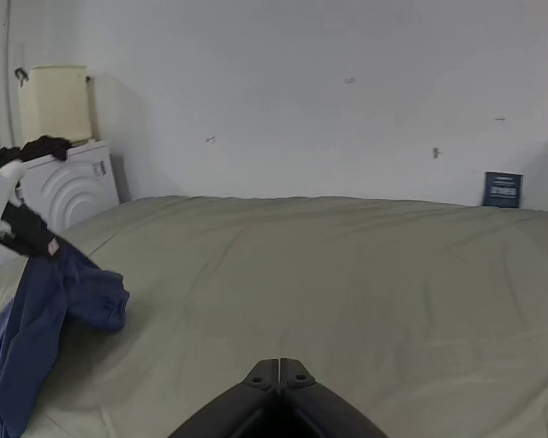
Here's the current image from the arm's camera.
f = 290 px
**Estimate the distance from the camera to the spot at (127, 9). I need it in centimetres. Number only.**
123.4

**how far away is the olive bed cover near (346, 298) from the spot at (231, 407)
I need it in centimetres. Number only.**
45.0

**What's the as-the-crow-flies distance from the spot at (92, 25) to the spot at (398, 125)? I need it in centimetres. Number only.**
186.9

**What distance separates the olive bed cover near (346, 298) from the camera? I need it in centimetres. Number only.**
49.2

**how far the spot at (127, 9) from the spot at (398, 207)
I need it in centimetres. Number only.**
172.8

